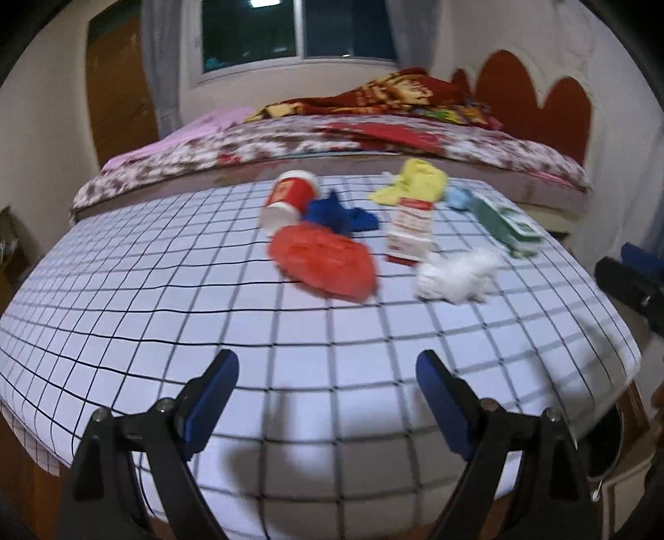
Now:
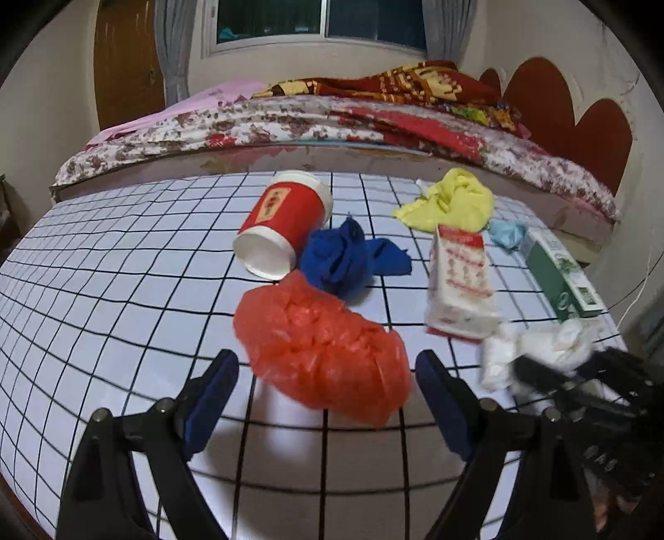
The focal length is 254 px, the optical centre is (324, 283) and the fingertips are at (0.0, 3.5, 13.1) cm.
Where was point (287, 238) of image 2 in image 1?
[296, 206]
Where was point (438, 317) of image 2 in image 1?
[390, 245]
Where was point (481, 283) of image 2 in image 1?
[423, 227]
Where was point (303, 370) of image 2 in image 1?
[311, 257]
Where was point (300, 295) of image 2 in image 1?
[307, 227]
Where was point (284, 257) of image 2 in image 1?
[294, 219]
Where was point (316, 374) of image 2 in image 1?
[319, 259]
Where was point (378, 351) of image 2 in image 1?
[352, 250]
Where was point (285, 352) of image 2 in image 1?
[301, 249]
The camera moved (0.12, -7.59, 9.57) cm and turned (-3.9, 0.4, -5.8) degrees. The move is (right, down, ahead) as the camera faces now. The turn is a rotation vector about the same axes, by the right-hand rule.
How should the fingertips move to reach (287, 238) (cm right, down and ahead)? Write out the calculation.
Same point in image 1: (296, 206)
Lens distortion: small
Corrected for the turn = (296, 206) rotated by (3.9, -0.4, 5.8) degrees = (303, 184)
Disparity in y = 184 - 238 = -54 px
Pixels from centre = 184 - 283 = -99 px
Depth = (focal length · move down - pixels from centre · move ahead) / disparity = (254 · (-7.59) - (-99) · 9.57) / (-54) = (-1927.86 - (-947.43)) / (-54) = -980.43 / (-54) = 18.2 cm
Right of the camera = (x - centre x) · depth / focal length = (287 - 324) · 18.2 / 254 = -2.7 cm
Down from the camera = (y - centre y) · depth / focal length = (238 - 283) · 18.2 / 254 = -3.2 cm
From the fingertips = (right, down, depth) - fingertips = (-2.7, -3.2, 18.2) - (0.0, 3.5, 13.1) = (-2.7, -6.7, 5.1) cm
Would the fingertips close on that exact spot? no
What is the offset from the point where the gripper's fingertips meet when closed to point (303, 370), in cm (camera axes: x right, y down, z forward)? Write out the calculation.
Same point in image 1: (311, 257)
Lens distortion: small
Corrected for the turn = (311, 257) rotated by (3.9, -0.4, 5.8) degrees = (313, 238)
Disparity in y = 238 - 370 = -132 px
Pixels from centre = 238 - 283 = -45 px
Depth = (focal length · move down - pixels from centre · move ahead) / disparity = (254 · (-7.59) - (-45) · 9.57) / (-132) = (-1927.86 - (-430.65)) / (-132) = -1497.21 / (-132) = 11.3 cm
Right of the camera ≈ -1.0 cm
Down from the camera ≈ 4.1 cm
From the fingertips = (right, down, depth) - fingertips = (-1.0, 4.1, 11.3) - (0.0, 3.5, 13.1) = (-1.0, 0.6, -1.8) cm
Would the fingertips close on that exact spot? yes
